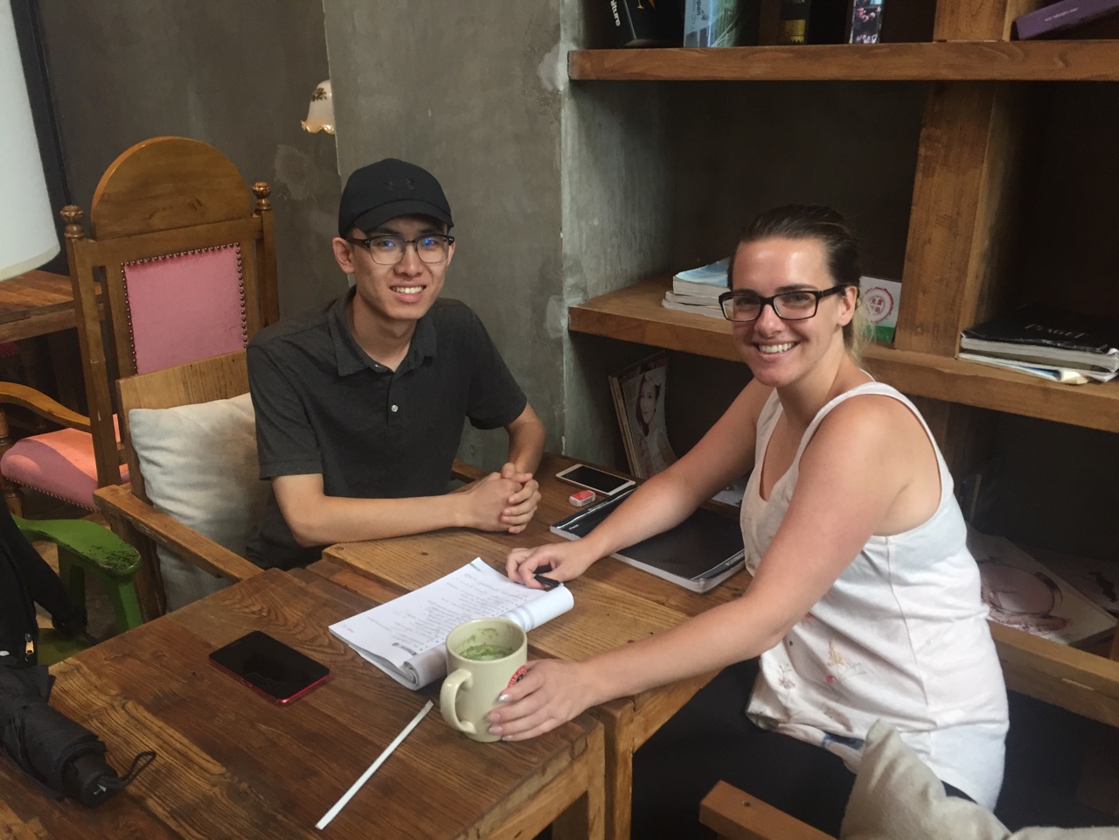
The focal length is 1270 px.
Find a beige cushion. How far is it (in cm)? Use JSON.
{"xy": [200, 479], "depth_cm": 183.5}
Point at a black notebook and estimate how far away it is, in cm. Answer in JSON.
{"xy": [672, 547], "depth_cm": 155.4}
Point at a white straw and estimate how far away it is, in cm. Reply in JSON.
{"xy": [371, 768], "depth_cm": 116.5}
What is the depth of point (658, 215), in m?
1.987
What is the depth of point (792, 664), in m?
1.443
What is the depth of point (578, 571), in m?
1.474
